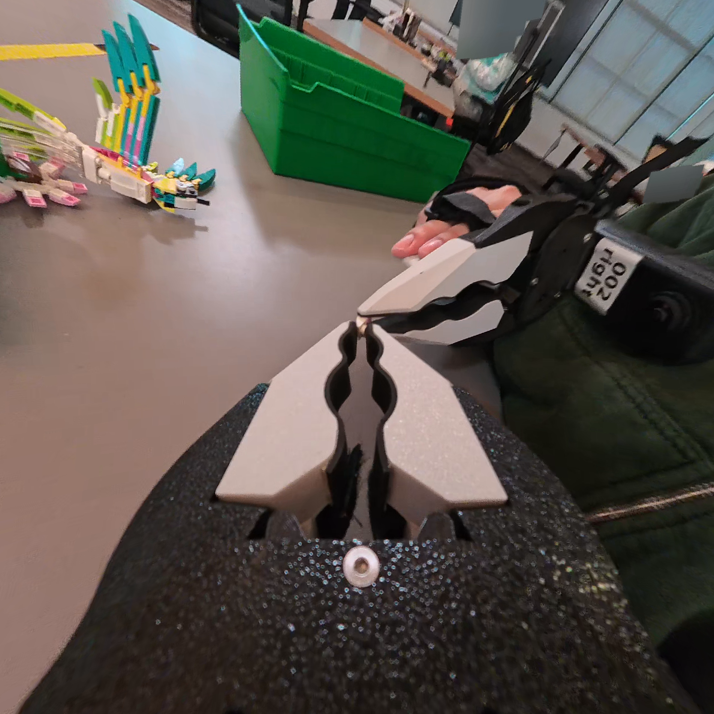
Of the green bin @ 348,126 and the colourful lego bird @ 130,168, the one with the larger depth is the green bin.
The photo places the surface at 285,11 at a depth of 153 cm.
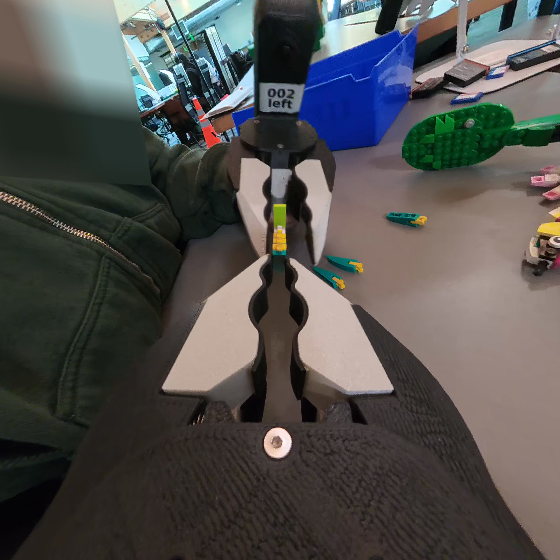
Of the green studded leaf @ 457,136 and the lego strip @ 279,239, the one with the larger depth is the green studded leaf.
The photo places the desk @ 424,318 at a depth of 17 cm.
